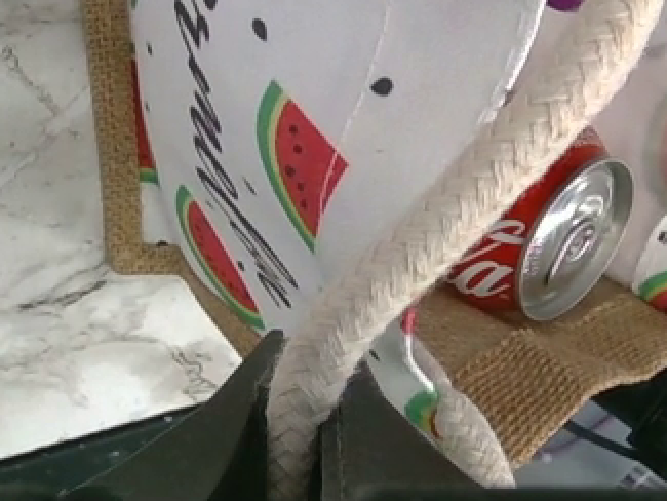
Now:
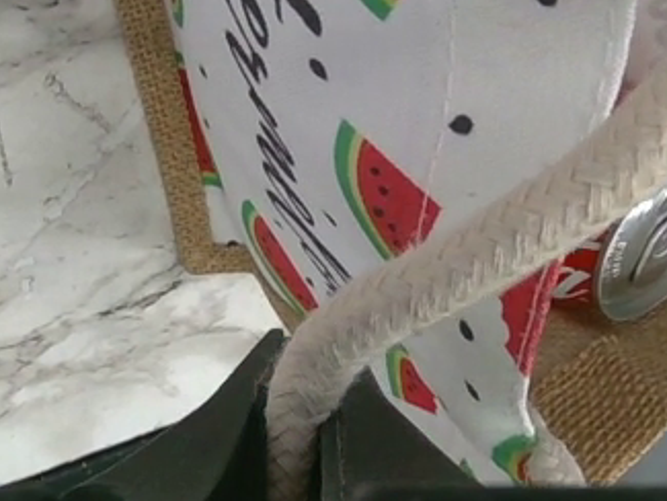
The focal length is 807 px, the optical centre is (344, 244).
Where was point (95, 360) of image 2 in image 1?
[8, 357]
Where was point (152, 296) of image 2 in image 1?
[75, 294]
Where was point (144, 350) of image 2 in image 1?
[59, 351]
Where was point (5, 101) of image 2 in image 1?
out of view
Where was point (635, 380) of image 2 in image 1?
[552, 366]
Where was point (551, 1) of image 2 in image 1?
moved
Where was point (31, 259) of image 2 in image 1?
out of view
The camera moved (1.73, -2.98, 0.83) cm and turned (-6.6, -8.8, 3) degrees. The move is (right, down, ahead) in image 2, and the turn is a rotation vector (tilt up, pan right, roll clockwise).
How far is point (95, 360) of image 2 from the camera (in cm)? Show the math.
In image 1: (8, 357)
Lens distortion: small
With the camera's turn undone = (8, 357) rotated by (6.6, 8.8, -3) degrees = (152, 273)
Shift in y = 273 - 360 = -87 px
Pixels from centre = 273 - 244 = 29 px
Depth = (focal length · move down - pixels from centre · move ahead) / shift = (807 · (-2.98) - 29 · 0.83) / (-87) = (-2404.86 - 24.07) / (-87) = -2428.93 / (-87) = 27.9 cm
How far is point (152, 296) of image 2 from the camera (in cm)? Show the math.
In image 1: (75, 294)
Lens distortion: small
With the camera's turn undone = (75, 294) rotated by (6.6, 8.8, -3) degrees = (208, 211)
Shift in y = 211 - 296 = -85 px
Pixels from centre = 211 - 244 = -33 px
Depth = (focal length · move down - pixels from centre · move ahead) / shift = (807 · (-2.98) - (-33) · 0.83) / (-85) = (-2404.86 - (-27.39)) / (-85) = -2377.47 / (-85) = 28.0 cm
